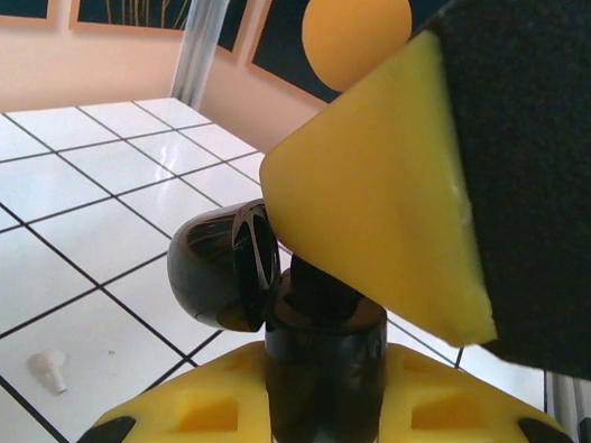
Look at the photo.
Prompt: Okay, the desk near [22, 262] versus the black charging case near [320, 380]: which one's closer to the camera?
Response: black charging case

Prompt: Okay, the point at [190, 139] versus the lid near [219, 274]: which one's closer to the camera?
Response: lid near [219, 274]

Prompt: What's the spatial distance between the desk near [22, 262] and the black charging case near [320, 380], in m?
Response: 0.385

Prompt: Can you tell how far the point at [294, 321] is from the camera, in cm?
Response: 6.8

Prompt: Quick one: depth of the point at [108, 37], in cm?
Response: 63.5

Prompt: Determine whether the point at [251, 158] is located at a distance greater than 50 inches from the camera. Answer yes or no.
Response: no

